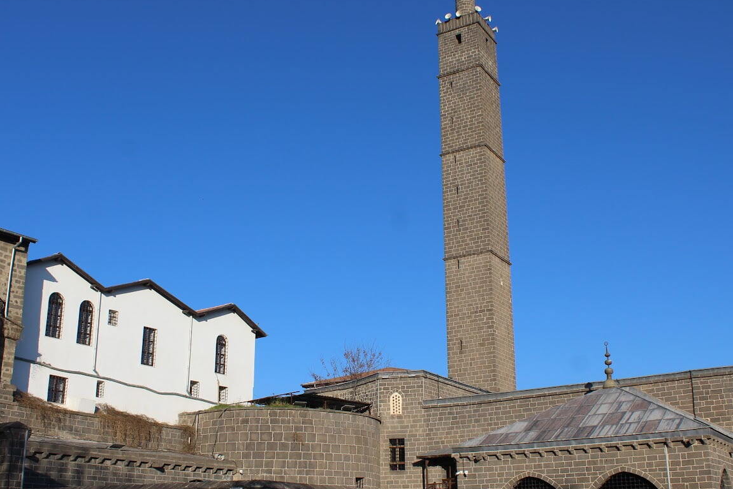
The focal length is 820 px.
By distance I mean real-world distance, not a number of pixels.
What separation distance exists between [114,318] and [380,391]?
36.6 feet

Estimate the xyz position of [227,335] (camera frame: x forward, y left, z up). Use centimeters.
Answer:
(3812, 640, -422)

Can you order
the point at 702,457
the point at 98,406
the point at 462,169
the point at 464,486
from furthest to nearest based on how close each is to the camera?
the point at 462,169
the point at 98,406
the point at 464,486
the point at 702,457

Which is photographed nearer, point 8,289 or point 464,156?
point 8,289

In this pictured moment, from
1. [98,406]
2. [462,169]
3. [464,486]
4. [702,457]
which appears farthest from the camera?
[462,169]

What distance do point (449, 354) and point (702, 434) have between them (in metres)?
18.5

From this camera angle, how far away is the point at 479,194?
135 feet

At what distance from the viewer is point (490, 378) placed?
125 feet

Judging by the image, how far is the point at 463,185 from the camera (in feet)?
137

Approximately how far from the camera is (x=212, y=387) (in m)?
36.6

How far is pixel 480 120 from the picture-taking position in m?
42.2

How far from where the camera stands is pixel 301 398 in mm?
33397

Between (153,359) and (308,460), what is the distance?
8.39 metres

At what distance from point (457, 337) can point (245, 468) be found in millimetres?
13966

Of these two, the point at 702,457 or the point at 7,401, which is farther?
the point at 7,401

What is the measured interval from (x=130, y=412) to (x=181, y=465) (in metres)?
7.27

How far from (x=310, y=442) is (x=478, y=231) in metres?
15.1

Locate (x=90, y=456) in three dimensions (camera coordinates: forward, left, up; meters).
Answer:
(22.92, 7.66, -5.89)

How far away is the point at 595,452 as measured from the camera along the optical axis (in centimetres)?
2409

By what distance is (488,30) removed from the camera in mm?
45451

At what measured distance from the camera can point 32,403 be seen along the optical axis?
27.3 meters

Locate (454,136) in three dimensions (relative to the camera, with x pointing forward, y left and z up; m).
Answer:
(43.03, -4.59, 5.61)
